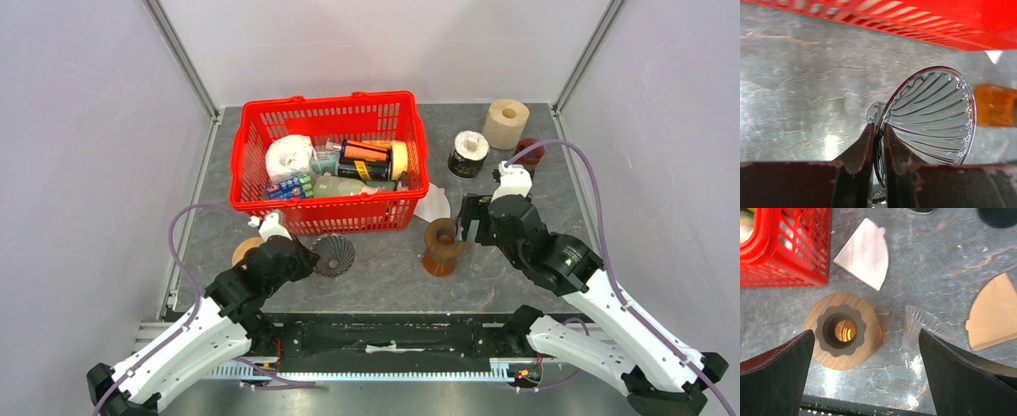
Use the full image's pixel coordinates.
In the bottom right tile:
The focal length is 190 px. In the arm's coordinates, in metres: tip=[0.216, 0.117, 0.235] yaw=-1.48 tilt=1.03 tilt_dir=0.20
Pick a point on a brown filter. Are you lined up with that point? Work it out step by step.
Brown filter: pixel (997, 314)
Where the gripper would land, going straight down: (878, 335)
Error right in the picture ≈ 0.204 m
Error up in the picture ≈ 0.038 m
Picture right, in the arm's axes = (cos(yaw), sin(yaw)) = (cos(-1.48), sin(-1.48)) = (0.091, -0.996)
Picture up, in the arm's axes = (-sin(yaw), cos(yaw)) = (0.996, 0.091)
Move = error right · picture right + error up · picture up = 0.204 · (0.091, -0.996) + 0.038 · (0.996, 0.091) = (0.056, -0.200) m
Goal = tip + move = (0.216, 0.117) + (0.056, -0.200) = (0.272, -0.083) m
Distance to move = √(0.056² + (-0.200)²) = 0.208 m
Lined up (within 0.02 m)? 0.208 ≥ 0.02, so no
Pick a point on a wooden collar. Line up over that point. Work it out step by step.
Wooden collar: pixel (844, 331)
Where the gripper would land, going straight down: (878, 335)
Error right in the picture ≈ -0.051 m
Error up in the picture ≈ 0.006 m
Picture right, in the arm's axes = (cos(yaw), sin(yaw)) = (cos(-1.48), sin(-1.48)) = (0.091, -0.996)
Picture up, in the arm's axes = (-sin(yaw), cos(yaw)) = (0.996, 0.091)
Move = error right · picture right + error up · picture up = -0.051 · (0.091, -0.996) + 0.006 · (0.996, 0.091) = (0.001, 0.051) m
Goal = tip + move = (0.216, 0.117) + (0.001, 0.051) = (0.217, 0.168) m
Distance to move = √(0.001² + 0.051²) = 0.051 m
Lined up already (within 0.02 m)? 0.051 ≥ 0.02, so no
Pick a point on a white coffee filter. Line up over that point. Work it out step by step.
White coffee filter: pixel (865, 253)
Where the gripper would land, going straight down: (878, 335)
Error right in the picture ≈ -0.041 m
Error up in the picture ≈ 0.172 m
Picture right, in the arm's axes = (cos(yaw), sin(yaw)) = (cos(-1.48), sin(-1.48)) = (0.091, -0.996)
Picture up, in the arm's axes = (-sin(yaw), cos(yaw)) = (0.996, 0.091)
Move = error right · picture right + error up · picture up = -0.041 · (0.091, -0.996) + 0.172 · (0.996, 0.091) = (0.168, 0.056) m
Goal = tip + move = (0.216, 0.117) + (0.168, 0.056) = (0.384, 0.173) m
Distance to move = √(0.168² + 0.056²) = 0.177 m
Lined up already (within 0.02 m)? 0.177 ≥ 0.02, so no
